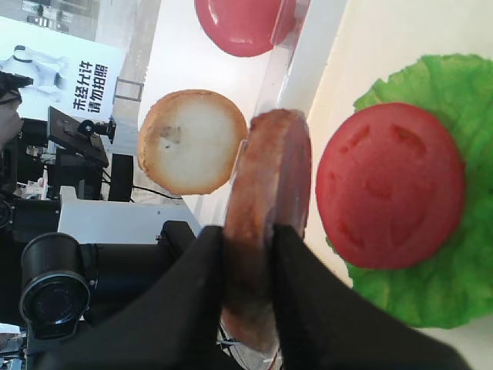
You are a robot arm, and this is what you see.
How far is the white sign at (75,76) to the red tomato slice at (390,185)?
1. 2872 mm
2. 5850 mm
1
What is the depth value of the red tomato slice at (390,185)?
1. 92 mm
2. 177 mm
2
